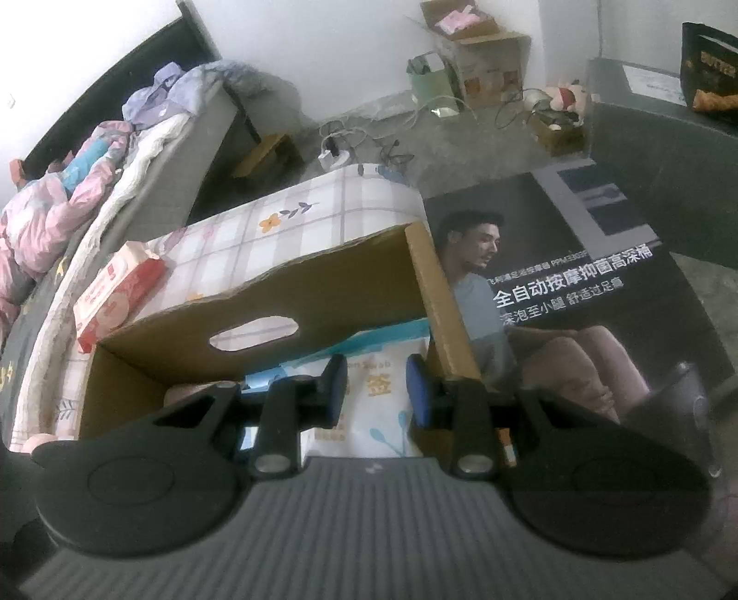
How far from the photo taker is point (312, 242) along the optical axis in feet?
1.251

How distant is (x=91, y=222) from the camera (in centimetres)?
66.4

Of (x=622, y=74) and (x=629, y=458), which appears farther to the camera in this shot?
(x=622, y=74)

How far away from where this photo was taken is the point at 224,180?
1.290m

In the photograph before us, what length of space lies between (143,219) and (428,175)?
3.078 feet

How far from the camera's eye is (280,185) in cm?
133.4

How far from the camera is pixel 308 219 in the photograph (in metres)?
0.409

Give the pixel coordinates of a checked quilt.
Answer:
(294, 221)

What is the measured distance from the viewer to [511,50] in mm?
1039

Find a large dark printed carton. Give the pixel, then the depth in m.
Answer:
(577, 286), 0.312 m

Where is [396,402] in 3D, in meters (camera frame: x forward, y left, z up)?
(0.208, -0.012, -0.074)

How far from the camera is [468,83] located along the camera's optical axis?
3.961 ft

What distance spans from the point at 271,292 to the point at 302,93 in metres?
1.693

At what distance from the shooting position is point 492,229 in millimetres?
388

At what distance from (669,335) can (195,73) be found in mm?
1678

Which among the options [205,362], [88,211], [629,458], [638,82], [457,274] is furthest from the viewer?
[88,211]

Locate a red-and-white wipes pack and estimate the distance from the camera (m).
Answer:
[115, 295], 0.388 m

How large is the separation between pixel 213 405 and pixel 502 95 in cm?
155.1

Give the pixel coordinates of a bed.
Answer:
(69, 194)

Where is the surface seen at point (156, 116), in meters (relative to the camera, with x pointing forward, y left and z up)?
(1.078, 0.917, 0.701)

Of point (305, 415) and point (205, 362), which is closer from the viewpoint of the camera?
point (305, 415)
